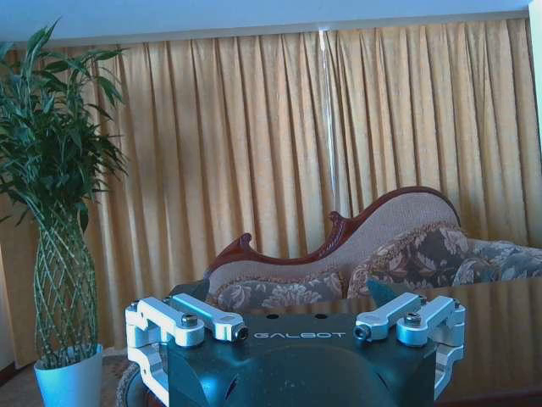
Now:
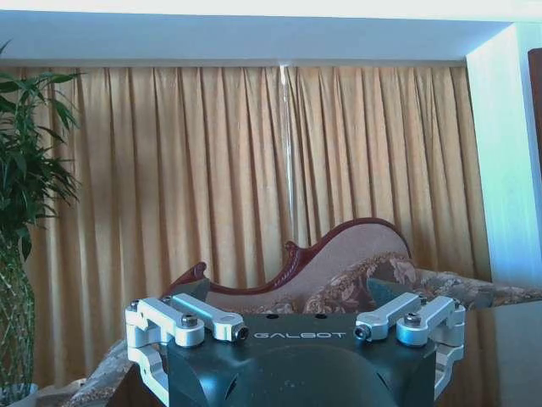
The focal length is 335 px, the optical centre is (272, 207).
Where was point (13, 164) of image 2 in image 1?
[69, 141]
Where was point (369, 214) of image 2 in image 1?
[414, 184]
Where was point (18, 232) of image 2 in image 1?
[76, 206]
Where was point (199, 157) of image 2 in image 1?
[239, 129]
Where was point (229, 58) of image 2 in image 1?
[267, 24]
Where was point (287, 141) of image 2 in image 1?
[327, 110]
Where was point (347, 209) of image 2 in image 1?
[391, 179]
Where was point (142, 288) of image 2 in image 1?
[189, 260]
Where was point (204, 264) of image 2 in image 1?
[249, 235]
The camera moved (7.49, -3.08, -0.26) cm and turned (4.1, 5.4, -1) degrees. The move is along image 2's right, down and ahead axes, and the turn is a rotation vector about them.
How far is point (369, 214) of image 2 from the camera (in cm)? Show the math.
Match in image 1: (414, 184)
Lens distortion: small
With the camera's turn undone = (414, 184) rotated by (-4.1, -5.4, 1) degrees = (378, 211)
Shift in x = 378 - 369 = 9 px, too small to triangulate
Depth by eye: about 279.1 cm
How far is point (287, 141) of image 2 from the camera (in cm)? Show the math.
Match in image 1: (327, 110)
Lens distortion: small
With the camera's turn undone = (327, 110) rotated by (-4.1, -5.4, 1) degrees = (296, 137)
Shift in x = 296 - 287 = 9 px, too small to triangulate
Depth by eye: about 267.2 cm
